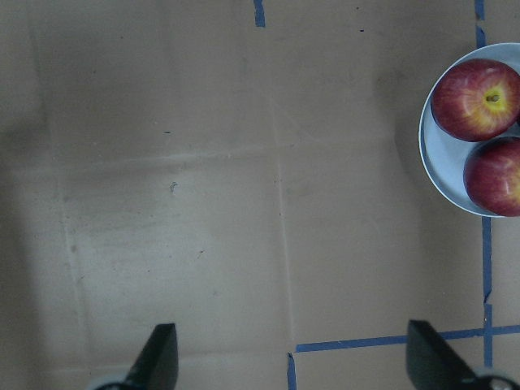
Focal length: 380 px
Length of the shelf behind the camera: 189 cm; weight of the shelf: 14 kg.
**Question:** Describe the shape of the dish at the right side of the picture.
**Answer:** The dish looks round.

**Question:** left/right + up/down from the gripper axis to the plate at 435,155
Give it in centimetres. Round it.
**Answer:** 18 to the right and 8 up

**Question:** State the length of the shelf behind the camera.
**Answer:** 189 cm

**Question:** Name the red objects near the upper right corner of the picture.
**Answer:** They are apples.

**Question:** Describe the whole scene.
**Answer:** A light-coloured dish holding red apples sits at the right edge of a brownish surface marked with strips of blue tape. Most of the surface is empty, with faint lines and a few small marks on it. Dark, blurry gripper tips show along the bottom edge.

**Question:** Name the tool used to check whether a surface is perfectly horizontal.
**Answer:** A spirit level

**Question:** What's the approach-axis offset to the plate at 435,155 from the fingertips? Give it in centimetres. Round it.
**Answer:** 26

